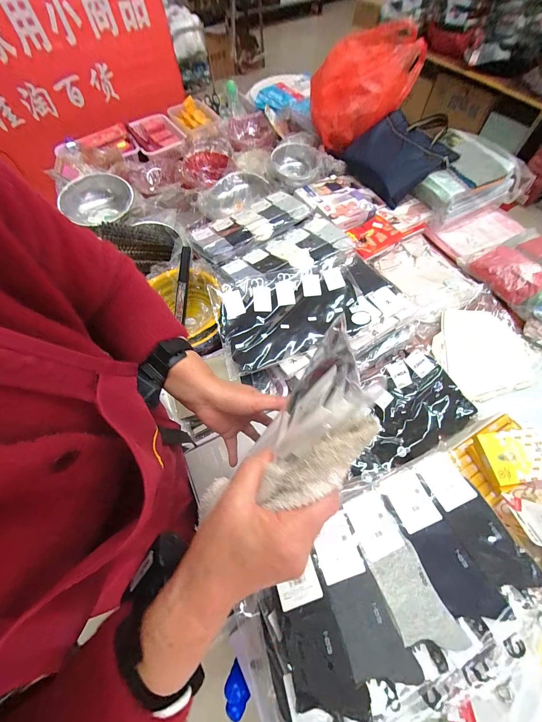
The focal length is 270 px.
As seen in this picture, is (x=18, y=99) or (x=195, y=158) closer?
(x=195, y=158)

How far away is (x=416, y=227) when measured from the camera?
1.024 meters

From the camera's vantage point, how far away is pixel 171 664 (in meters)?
0.177

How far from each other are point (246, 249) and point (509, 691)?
1.093 m

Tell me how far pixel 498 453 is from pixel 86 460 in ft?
2.299

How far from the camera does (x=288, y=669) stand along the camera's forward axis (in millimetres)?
411

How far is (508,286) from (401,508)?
84.3cm

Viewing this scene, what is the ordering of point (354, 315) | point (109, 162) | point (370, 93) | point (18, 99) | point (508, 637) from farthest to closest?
1. point (18, 99)
2. point (109, 162)
3. point (370, 93)
4. point (354, 315)
5. point (508, 637)

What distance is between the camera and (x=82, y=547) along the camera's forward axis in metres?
0.195

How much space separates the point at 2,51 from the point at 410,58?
212.3cm

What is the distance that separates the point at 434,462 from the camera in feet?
1.736

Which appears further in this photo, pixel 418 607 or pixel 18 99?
pixel 18 99

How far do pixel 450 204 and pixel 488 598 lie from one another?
3.665 ft

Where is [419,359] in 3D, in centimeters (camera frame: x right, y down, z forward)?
(42.5, -0.5, 78.0)

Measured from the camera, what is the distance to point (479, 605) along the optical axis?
1.387ft

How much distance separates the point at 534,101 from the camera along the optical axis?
1.632 metres

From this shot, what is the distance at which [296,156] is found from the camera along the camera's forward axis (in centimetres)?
111.4

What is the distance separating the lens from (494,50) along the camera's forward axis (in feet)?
5.282

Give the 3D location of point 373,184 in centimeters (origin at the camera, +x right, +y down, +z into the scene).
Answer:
(41.3, -71.1, 109.5)

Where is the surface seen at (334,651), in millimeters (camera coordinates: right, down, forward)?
(94, 431, 404)

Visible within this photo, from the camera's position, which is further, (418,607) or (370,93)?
(370,93)

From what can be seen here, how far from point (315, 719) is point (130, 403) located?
0.520 metres

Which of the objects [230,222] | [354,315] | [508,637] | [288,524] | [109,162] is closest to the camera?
[288,524]
